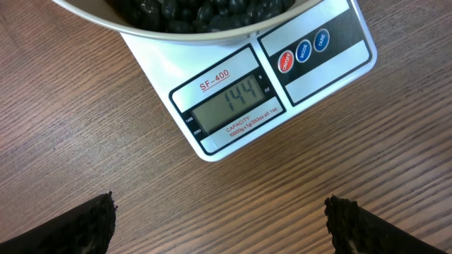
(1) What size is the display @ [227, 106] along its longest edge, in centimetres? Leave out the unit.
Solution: 5.0
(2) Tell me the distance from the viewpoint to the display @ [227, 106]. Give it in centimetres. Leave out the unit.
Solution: 16.5
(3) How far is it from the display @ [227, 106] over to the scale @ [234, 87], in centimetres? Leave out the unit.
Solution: 1.4
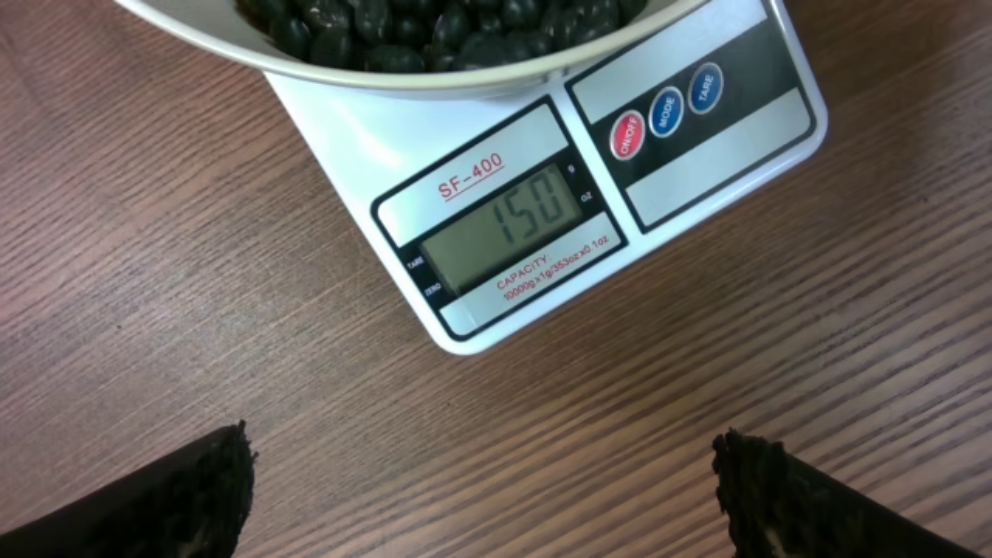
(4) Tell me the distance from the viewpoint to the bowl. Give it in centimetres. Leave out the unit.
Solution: 8.0
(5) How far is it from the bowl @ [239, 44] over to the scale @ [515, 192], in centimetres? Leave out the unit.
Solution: 9.6
